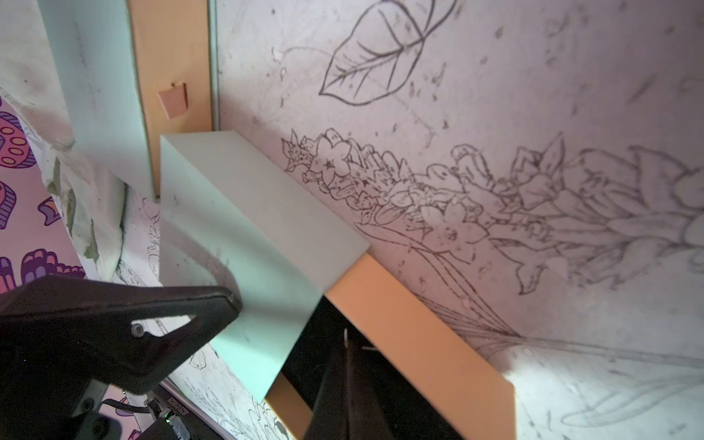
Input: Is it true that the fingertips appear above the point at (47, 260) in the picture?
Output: no
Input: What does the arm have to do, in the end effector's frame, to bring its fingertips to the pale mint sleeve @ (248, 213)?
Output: left by 3.6 cm, then up by 4.9 cm, then forward by 1.7 cm
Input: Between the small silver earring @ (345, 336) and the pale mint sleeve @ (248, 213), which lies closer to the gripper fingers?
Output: small silver earring
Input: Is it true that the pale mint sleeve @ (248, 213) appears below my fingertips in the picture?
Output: no
